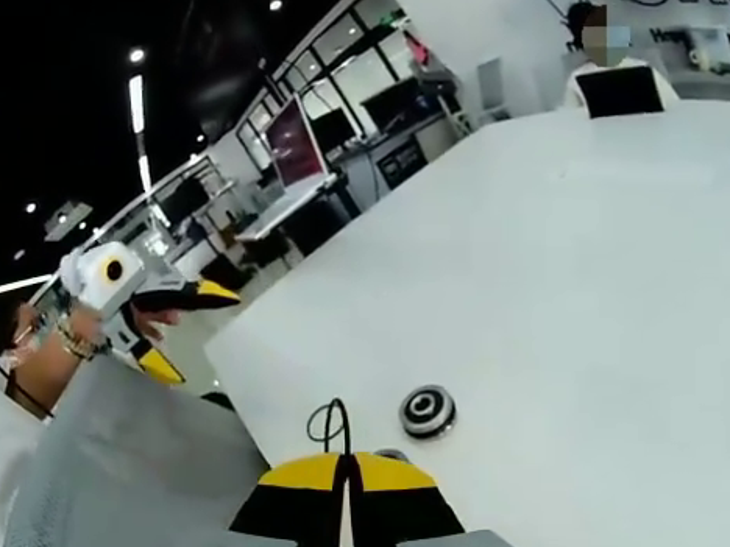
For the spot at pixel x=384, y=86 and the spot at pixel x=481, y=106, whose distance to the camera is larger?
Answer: Probably the spot at pixel x=384, y=86.
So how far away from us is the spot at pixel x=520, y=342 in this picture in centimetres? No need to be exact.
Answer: Depth: 26 centimeters.
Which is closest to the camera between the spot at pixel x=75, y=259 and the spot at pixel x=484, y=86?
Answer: That would be the spot at pixel x=75, y=259.
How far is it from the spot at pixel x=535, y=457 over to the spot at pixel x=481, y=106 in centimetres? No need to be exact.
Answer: Just about 249 centimeters.
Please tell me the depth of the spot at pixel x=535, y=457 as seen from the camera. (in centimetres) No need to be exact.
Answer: About 17 centimeters from the camera.
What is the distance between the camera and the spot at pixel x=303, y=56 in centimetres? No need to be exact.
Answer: I'd estimate 361 centimeters.
